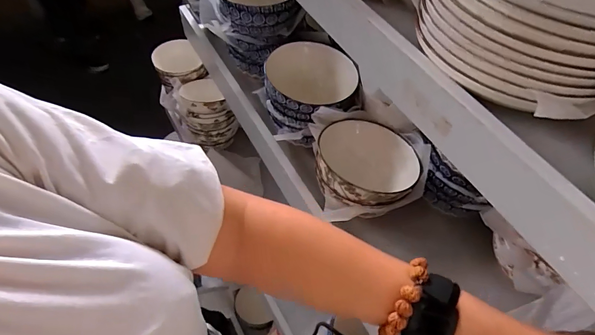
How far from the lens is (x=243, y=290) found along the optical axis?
1192 mm

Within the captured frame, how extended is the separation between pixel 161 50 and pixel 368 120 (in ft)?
2.625

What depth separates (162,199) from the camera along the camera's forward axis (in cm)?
26.3

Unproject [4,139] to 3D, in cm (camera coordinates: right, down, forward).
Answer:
(-16.3, -1.6, 20.0)

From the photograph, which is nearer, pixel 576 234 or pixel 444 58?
pixel 576 234

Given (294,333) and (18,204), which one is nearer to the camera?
(18,204)

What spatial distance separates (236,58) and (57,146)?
551 millimetres

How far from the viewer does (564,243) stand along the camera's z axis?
272mm

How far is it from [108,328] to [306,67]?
1.712ft

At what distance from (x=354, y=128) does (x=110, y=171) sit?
43.8 cm

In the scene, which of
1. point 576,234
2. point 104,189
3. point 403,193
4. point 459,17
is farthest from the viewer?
point 403,193

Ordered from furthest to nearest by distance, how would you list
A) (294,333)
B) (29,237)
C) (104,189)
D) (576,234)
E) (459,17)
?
(294,333) → (459,17) → (576,234) → (104,189) → (29,237)

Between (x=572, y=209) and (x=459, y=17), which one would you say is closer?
(x=572, y=209)

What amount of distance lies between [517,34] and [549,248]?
17.0 centimetres

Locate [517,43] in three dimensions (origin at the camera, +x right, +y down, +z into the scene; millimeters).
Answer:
(174, -98, 284)

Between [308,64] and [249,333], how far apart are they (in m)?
0.881

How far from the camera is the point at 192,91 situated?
1106 millimetres

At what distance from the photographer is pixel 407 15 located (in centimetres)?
45.0

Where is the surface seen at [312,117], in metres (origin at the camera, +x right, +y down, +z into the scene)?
(0.024, -0.078, 0.556)

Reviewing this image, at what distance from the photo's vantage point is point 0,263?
0.171 m

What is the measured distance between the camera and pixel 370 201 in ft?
1.667

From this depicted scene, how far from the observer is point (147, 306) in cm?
21.3

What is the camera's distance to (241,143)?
44.04 inches
